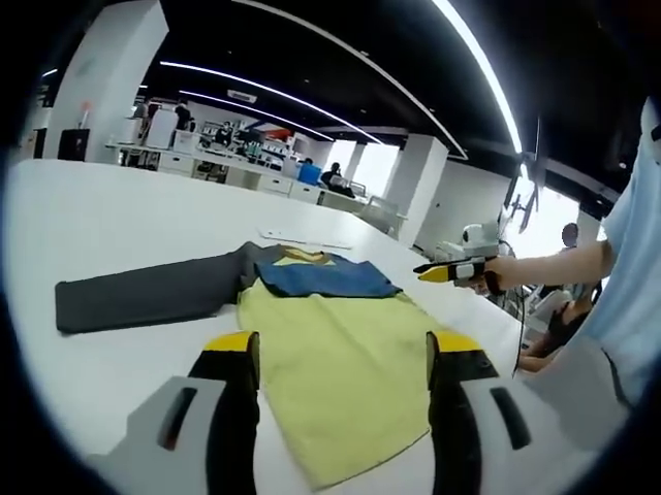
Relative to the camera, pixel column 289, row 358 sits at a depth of 210 millimetres.
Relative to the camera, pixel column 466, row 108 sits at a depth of 2539 millimetres.
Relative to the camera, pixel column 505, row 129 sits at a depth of 2425 millimetres.
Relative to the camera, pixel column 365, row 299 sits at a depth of 399 millimetres.
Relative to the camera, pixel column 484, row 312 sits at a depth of 546 millimetres.
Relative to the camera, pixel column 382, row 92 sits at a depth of 3110 millimetres.
